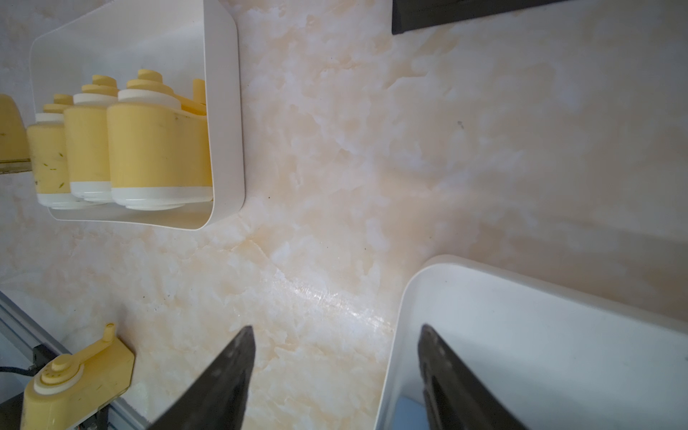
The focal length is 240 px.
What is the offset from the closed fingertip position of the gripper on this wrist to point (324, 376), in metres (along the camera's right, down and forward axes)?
(-0.011, 0.086, 0.114)

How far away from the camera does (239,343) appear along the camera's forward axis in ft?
0.274

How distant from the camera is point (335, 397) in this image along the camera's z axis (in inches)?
8.17

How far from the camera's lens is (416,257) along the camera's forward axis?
0.173 meters

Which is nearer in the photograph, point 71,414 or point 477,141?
point 477,141

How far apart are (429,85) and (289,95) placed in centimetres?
10.9

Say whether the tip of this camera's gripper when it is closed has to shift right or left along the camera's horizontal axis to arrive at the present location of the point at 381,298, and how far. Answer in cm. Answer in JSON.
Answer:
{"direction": "right", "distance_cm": 3.4}

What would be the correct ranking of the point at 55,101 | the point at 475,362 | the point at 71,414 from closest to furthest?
1. the point at 475,362
2. the point at 55,101
3. the point at 71,414

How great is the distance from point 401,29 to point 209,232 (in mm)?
235

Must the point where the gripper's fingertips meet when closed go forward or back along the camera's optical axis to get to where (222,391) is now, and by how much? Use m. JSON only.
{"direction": "back", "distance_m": 0.025}

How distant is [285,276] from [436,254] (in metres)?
0.129

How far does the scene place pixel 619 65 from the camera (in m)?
0.128

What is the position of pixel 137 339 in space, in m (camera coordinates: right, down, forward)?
(-0.253, 0.156, 0.306)

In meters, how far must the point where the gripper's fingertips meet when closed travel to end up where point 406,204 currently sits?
0.107

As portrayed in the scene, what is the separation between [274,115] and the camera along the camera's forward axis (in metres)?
0.207

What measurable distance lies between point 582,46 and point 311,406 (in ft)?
1.009

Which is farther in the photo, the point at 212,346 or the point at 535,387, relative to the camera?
the point at 212,346

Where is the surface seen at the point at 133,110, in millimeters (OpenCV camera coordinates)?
(-126, -56, 149)

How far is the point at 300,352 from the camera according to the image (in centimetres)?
21.7

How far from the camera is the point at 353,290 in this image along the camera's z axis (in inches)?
7.62

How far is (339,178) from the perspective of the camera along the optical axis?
0.624 feet

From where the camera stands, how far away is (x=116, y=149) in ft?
0.498

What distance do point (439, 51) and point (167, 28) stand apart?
10.25 inches

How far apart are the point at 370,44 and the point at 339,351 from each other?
0.739ft

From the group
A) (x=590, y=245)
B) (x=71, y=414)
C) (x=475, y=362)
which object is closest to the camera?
(x=590, y=245)

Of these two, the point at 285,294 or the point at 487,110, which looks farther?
the point at 285,294

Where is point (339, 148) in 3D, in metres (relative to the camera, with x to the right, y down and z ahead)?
(0.002, -0.043, 0.188)
